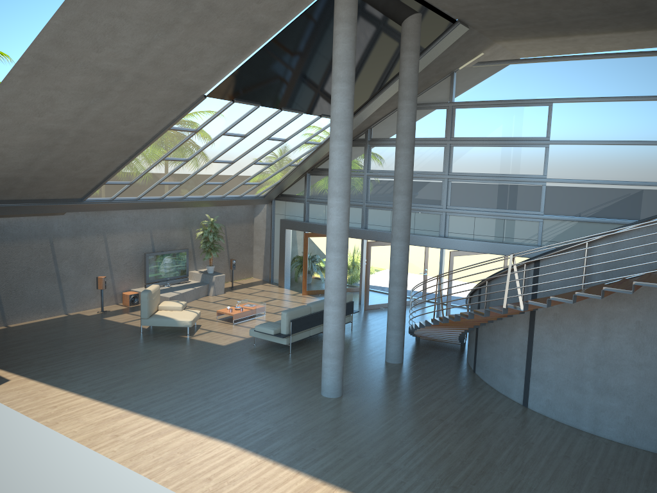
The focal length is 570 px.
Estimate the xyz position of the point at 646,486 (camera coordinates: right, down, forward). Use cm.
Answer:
(409, 309, 732)

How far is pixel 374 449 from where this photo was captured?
806 cm

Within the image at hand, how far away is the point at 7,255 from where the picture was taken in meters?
13.3

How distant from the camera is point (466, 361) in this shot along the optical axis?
39.5 feet

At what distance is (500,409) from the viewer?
9.60 m

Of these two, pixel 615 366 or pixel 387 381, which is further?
pixel 387 381

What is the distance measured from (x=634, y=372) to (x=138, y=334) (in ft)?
33.1

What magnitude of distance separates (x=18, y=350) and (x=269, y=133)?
7281 millimetres

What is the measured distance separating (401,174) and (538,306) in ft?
13.3

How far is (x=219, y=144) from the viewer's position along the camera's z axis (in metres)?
13.3

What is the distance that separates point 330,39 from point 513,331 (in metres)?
6.26

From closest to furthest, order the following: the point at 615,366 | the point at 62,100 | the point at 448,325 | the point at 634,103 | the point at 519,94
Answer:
the point at 615,366 → the point at 62,100 → the point at 448,325 → the point at 634,103 → the point at 519,94

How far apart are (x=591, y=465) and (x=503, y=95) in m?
9.13

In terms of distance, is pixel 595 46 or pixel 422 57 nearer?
pixel 422 57

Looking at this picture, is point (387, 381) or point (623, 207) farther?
point (623, 207)

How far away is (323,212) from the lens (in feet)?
58.1

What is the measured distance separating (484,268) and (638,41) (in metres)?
6.49

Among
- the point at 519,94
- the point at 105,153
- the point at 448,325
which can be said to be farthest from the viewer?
the point at 519,94

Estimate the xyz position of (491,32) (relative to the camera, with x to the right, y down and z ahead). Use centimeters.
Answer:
(368, -483, 1283)

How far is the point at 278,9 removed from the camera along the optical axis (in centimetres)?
914

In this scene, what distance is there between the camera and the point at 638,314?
27.0 feet

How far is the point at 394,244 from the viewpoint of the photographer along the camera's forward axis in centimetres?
1148

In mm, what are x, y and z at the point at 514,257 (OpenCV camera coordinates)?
(2688, 163, 8235)
